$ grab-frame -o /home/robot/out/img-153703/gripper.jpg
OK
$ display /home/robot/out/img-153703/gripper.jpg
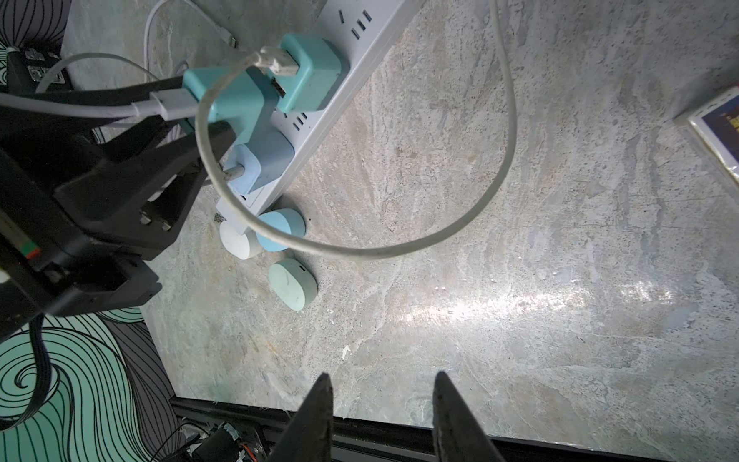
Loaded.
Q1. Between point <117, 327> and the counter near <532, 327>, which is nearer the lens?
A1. the counter near <532, 327>

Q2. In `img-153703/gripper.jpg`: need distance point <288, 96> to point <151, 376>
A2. 81 centimetres

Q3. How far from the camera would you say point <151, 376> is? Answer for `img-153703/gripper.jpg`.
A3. 69 centimetres

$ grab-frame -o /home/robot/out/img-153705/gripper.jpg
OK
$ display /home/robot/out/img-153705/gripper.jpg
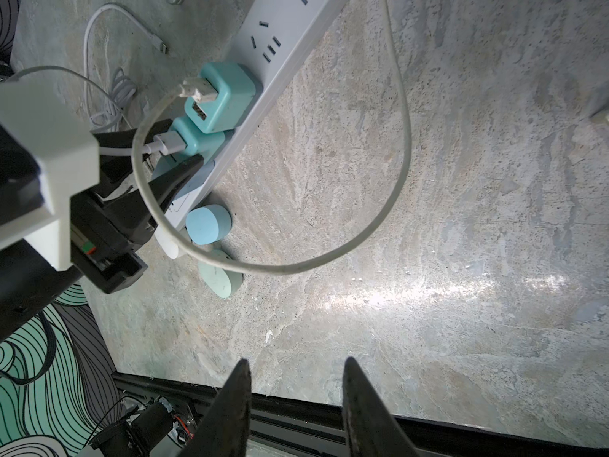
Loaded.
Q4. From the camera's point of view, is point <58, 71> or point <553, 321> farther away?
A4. point <58, 71>

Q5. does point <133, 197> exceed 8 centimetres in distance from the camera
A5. yes

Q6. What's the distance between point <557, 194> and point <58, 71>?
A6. 68 centimetres

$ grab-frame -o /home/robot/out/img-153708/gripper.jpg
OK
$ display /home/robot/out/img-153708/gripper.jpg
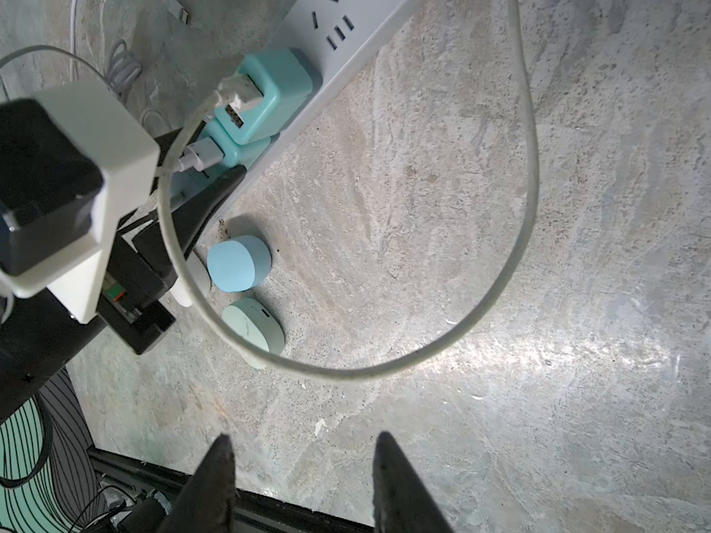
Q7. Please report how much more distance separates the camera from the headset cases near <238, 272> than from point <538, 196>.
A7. 9 centimetres

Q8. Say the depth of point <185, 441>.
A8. 48 centimetres

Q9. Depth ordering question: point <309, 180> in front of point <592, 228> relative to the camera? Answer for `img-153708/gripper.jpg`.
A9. no

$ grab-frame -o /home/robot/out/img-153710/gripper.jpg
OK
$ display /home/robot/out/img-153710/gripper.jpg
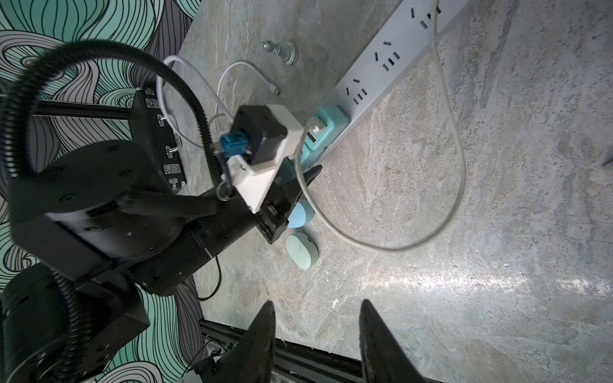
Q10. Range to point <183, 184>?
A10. 65 centimetres

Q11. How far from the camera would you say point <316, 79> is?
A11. 31 centimetres

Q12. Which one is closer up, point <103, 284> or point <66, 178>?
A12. point <66, 178>

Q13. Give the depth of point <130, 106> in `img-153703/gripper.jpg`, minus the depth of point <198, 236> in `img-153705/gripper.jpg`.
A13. -16 centimetres

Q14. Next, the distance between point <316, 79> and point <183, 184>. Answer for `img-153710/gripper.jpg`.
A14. 53 centimetres

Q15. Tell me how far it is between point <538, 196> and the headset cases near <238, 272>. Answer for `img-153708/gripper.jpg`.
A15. 21 centimetres

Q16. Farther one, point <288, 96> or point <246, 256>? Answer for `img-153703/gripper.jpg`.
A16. point <246, 256>

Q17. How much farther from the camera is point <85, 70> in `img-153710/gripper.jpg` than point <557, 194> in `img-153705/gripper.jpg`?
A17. 39 centimetres

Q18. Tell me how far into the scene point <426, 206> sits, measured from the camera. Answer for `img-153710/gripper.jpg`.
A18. 24 centimetres

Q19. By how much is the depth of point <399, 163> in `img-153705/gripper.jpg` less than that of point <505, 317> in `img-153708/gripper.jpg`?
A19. 3 centimetres

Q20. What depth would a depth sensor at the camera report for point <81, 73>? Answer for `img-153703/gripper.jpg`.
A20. 53 centimetres

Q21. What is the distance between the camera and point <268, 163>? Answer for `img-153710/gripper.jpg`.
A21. 17 centimetres

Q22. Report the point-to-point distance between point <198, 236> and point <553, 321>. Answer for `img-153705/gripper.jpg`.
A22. 32 centimetres

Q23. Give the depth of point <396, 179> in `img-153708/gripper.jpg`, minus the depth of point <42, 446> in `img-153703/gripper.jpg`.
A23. -32 centimetres

